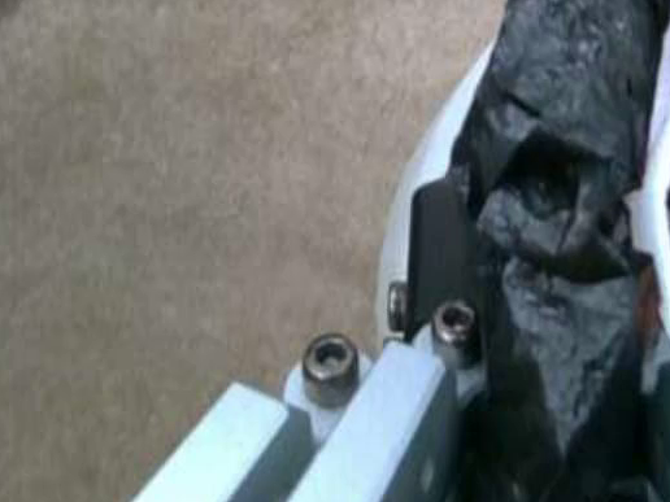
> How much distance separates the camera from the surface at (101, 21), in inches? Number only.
20.3
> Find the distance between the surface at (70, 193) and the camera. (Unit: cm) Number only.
47.3
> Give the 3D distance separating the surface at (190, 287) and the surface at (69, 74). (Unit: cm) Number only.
15.6
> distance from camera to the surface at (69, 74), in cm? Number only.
49.9
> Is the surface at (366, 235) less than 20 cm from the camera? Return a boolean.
False
